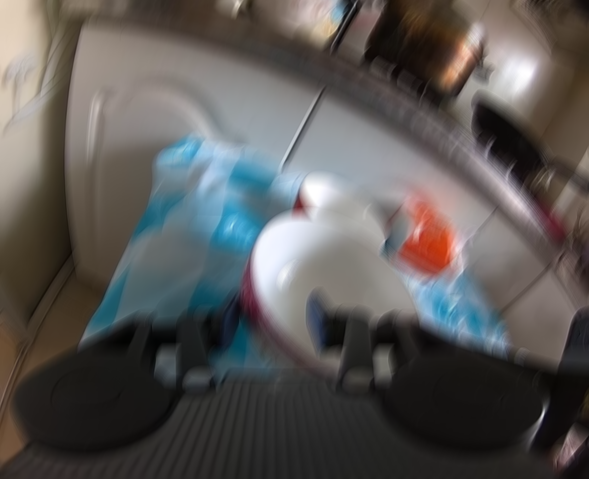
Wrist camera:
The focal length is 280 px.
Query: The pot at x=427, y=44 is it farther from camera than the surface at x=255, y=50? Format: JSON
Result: {"estimate": true}
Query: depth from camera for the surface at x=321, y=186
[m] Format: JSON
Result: {"estimate_m": 0.307}
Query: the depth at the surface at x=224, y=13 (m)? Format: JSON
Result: {"estimate_m": 0.231}
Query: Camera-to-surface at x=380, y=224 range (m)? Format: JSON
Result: {"estimate_m": 0.293}
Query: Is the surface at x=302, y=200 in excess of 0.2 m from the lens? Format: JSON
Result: {"estimate": true}
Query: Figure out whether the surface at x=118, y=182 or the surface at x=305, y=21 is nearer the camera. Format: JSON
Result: {"estimate": "surface at x=305, y=21"}
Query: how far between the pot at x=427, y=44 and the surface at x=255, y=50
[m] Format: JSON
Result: {"estimate_m": 0.331}
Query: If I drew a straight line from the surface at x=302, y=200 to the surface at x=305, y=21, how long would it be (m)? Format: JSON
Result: {"estimate_m": 0.252}
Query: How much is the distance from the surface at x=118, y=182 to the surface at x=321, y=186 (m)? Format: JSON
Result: {"estimate_m": 0.332}
